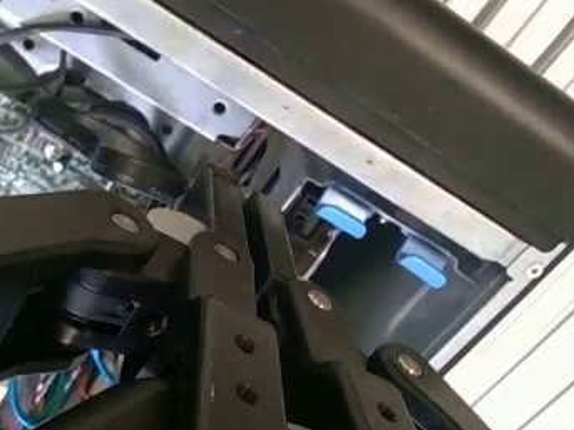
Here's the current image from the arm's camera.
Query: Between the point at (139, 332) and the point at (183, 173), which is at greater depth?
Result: point at (183, 173)
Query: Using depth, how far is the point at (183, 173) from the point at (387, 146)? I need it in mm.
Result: 186
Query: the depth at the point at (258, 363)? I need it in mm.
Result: 91
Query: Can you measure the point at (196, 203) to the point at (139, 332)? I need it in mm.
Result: 46
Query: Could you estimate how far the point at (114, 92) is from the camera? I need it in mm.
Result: 337
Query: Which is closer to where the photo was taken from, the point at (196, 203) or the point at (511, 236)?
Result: point at (196, 203)
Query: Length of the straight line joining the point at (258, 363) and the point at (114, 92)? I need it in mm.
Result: 273
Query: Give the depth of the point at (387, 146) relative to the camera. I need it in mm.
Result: 186
